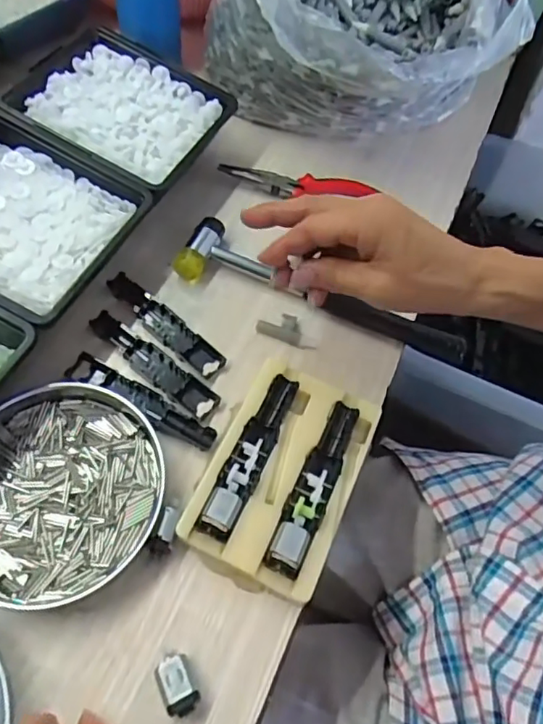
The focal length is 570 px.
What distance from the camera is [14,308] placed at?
14.89 inches

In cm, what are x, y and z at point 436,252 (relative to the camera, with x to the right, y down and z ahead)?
(10.0, -6.7, 34.4)

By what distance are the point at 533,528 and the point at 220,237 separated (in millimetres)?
332

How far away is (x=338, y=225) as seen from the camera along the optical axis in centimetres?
34.6

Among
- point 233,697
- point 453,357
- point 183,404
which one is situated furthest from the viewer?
point 453,357

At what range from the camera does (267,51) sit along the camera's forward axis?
0.480m

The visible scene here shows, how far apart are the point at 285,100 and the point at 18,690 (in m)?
0.488

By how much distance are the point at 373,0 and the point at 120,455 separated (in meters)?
0.451

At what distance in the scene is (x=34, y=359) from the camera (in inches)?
15.29

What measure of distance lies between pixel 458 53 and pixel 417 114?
89mm

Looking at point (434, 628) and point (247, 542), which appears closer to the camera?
point (247, 542)

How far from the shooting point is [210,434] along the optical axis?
0.402 metres

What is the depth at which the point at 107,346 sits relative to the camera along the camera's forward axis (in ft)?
1.433

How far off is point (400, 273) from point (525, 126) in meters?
0.480

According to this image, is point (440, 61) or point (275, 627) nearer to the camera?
point (275, 627)

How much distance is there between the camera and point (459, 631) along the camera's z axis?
1.382 ft

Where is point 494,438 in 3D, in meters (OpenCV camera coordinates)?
(0.236, 0.079, 0.622)

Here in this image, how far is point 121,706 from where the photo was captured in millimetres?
325

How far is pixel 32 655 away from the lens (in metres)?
0.335

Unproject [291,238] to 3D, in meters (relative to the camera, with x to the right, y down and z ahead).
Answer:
(0.013, -0.079, 0.358)

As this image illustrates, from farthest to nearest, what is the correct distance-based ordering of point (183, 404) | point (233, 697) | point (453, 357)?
point (453, 357) → point (183, 404) → point (233, 697)

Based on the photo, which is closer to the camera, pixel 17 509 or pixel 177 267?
pixel 17 509

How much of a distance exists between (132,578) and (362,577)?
0.191 m
